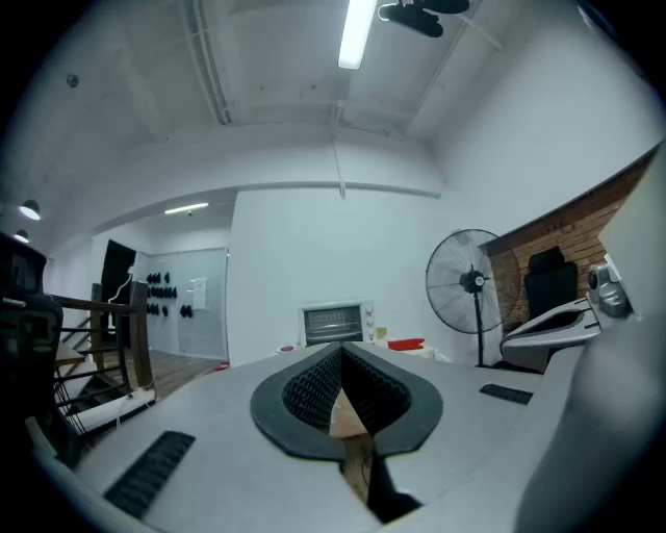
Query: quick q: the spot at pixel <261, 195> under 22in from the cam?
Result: nope
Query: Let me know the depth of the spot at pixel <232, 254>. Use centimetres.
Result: approximately 117cm
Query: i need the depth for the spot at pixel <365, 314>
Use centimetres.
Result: approximately 85cm
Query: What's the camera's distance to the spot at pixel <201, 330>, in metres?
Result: approximately 2.36m
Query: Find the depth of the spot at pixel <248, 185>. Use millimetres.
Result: approximately 1283mm
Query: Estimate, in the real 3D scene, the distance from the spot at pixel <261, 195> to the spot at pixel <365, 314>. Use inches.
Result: approximately 54in
